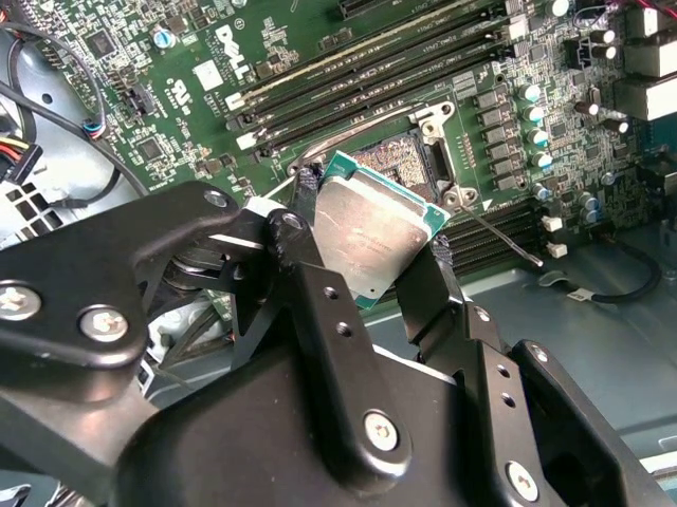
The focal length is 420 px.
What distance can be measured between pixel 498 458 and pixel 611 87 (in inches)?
9.44

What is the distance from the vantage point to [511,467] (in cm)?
7.0

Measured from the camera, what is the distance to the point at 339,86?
228 mm

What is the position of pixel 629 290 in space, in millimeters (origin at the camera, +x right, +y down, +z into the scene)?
(164, 22, 232)

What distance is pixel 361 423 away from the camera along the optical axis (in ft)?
0.208

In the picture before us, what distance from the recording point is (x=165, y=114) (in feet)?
0.779

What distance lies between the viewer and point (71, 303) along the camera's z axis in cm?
6.2

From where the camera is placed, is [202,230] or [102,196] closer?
[202,230]

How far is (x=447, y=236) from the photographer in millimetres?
273

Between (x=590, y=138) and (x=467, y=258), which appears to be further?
(x=467, y=258)

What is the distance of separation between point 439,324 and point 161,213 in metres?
0.081

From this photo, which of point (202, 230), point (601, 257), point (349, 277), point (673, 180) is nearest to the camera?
point (202, 230)

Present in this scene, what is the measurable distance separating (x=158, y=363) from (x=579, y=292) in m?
0.297

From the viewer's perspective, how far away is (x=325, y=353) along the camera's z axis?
7.4cm

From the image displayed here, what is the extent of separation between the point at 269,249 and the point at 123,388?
0.183 feet

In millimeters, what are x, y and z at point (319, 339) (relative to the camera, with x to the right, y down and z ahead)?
(-3, 16, 76)

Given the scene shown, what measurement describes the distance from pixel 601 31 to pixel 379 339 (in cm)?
21.4

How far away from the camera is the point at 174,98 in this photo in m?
0.233

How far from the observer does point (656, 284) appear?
0.736ft

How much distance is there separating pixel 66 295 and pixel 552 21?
0.250 metres

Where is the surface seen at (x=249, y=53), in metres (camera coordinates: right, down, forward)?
(-0.047, -0.106, 0.222)

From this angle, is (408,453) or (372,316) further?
(372,316)

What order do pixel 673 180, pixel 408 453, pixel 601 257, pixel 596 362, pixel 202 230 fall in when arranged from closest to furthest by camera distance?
pixel 408 453
pixel 202 230
pixel 596 362
pixel 673 180
pixel 601 257
